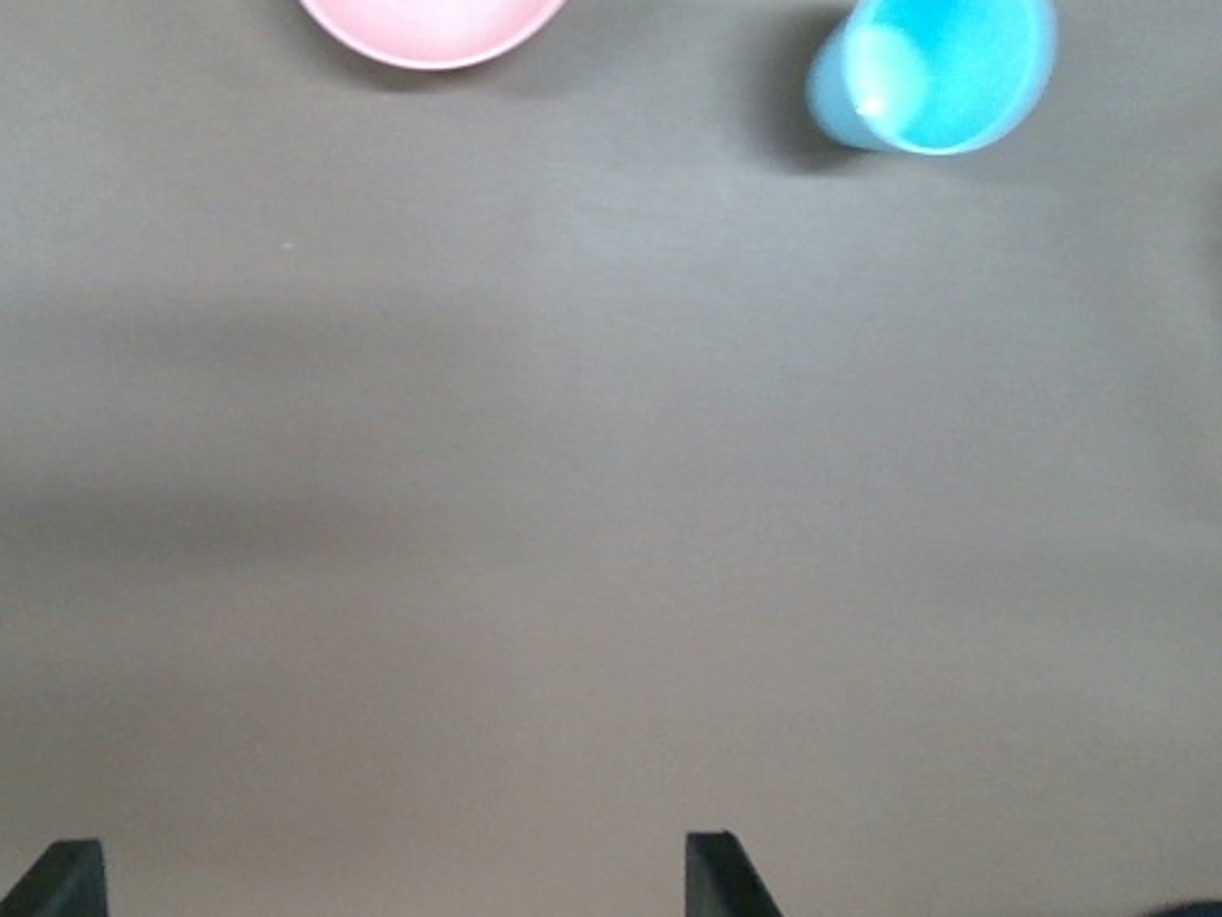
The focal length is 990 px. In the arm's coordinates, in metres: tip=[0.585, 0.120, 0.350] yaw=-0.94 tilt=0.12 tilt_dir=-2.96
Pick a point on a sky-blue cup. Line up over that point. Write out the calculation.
Sky-blue cup: at (936, 64)
Where the gripper would land: (473, 452)
Gap right in the image ~ 0.214 m
Gap up in the image ~ 0.182 m
Image right, in the arm's axes = (cos(yaw), sin(yaw)) = (cos(-0.94), sin(-0.94)) = (0.590, -0.808)
Image up, in the arm's axes = (-sin(yaw), cos(yaw)) = (0.808, 0.590)
Move = gap right * image right + gap up * image up = 0.214 * (0.590, -0.808) + 0.182 * (0.808, 0.590) = (0.273, -0.066) m
New position = tip + move = (0.585, 0.120) + (0.273, -0.066) = (0.858, 0.054) m
Length of the move = sqrt(0.273**2 + (-0.066)**2) = 0.281 m
Lined up to begin with (within 0.02 m)? 0.281 >= 0.02, so no
